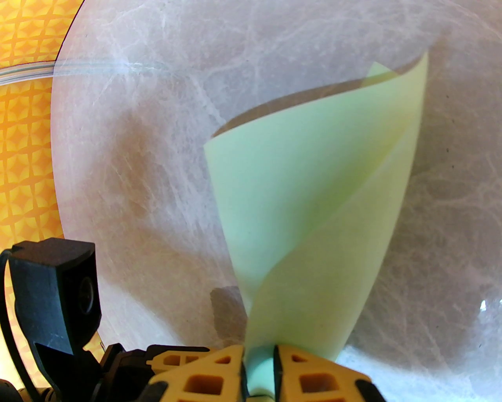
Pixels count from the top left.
- Sighting down the gripper, is the mint-green paper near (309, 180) within 3 cm of that line? Answer yes or no.
= No.
- Along the direction of approach, how far does the mint-green paper lie ahead of the tips? Answer in cm. Number only.
= 2.5
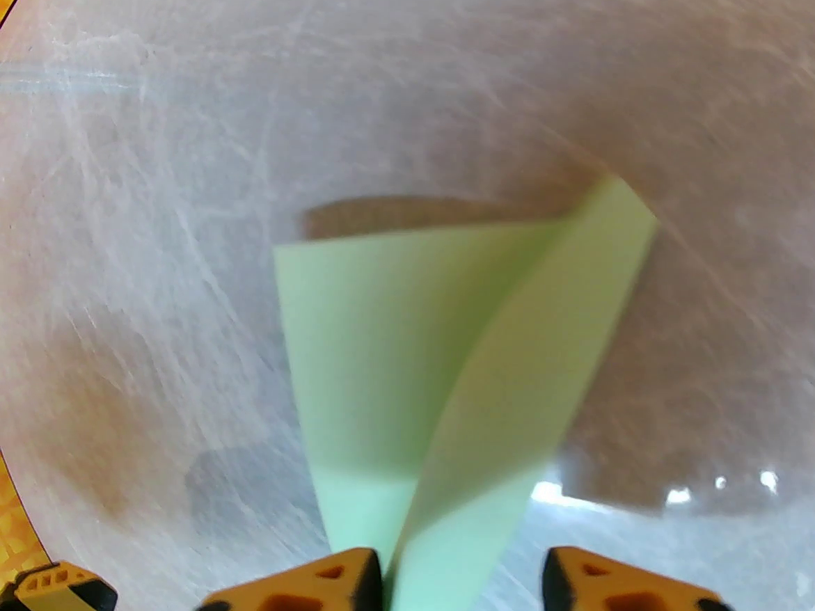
- Along the direction of approach, how far does the mint-green paper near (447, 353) lie ahead of the tips? Answer in cm. Number only.
= 3.4
